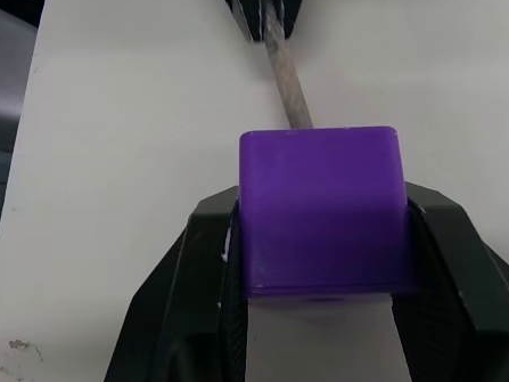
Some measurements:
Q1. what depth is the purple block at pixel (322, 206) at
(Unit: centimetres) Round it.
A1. Roughly 8 cm.

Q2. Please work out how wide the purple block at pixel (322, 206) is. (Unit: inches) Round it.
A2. Roughly 1 in.

